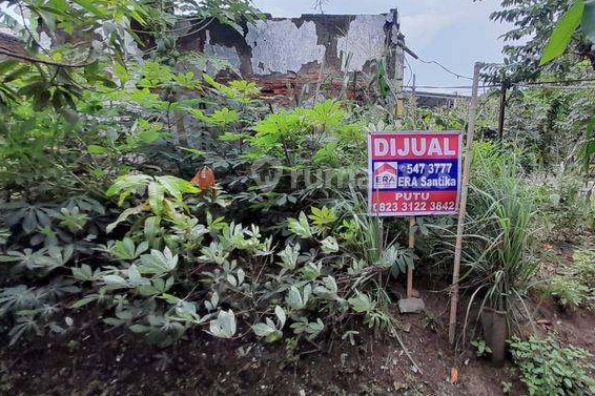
Query: Camera-to-dijual sign seen at (414, 172) range?
(A) 2.63 m
(B) 1.65 m
Result: (A) 2.63 m
Query: Give me the range from the camera to the tall grass clump seen at (498, 241).
(A) 1.27 m
(B) 2.63 m
Result: (B) 2.63 m
Query: Can you tell how far point (432, 148) is from the camera?
(A) 0.77 m
(B) 1.15 m
(C) 1.73 m
(D) 2.59 m
Result: (D) 2.59 m
